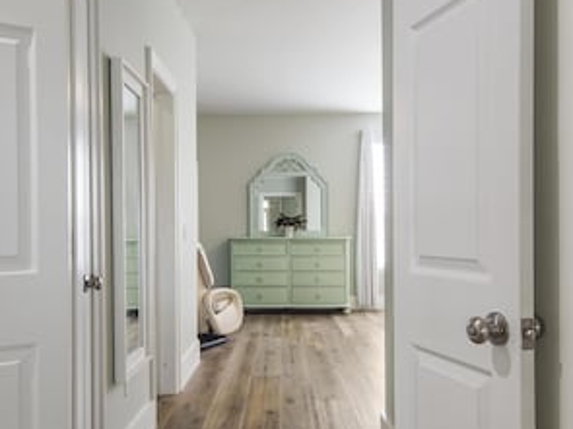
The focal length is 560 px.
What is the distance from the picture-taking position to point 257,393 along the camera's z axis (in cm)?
348

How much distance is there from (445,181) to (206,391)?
8.89 feet

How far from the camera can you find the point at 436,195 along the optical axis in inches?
50.8

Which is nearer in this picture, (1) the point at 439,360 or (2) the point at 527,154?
(2) the point at 527,154

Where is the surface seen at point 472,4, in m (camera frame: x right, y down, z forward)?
(0.38, -0.43, 1.18)

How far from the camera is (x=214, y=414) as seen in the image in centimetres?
306

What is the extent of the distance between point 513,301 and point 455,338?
0.19 metres

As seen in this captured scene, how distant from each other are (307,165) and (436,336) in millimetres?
6154

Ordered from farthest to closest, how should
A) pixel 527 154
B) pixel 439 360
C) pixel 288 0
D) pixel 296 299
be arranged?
pixel 296 299 → pixel 288 0 → pixel 439 360 → pixel 527 154

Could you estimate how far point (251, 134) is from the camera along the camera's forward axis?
738 centimetres

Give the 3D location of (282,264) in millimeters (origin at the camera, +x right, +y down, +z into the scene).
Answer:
(-60, 626, 6827)

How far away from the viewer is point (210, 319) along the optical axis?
5.20 meters

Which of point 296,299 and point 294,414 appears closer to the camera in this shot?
point 294,414

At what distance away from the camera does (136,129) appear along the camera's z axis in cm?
289

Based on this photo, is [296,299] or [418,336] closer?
[418,336]

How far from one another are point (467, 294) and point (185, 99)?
3.24 m

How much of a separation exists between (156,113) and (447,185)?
2705 millimetres

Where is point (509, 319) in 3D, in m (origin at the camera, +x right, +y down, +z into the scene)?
(0.42, 0.20, 1.06)

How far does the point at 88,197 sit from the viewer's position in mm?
1870

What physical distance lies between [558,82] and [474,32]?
19 centimetres

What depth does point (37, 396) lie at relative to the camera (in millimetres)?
1418

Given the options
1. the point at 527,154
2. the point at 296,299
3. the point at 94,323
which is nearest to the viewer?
the point at 527,154

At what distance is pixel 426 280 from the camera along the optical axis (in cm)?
131
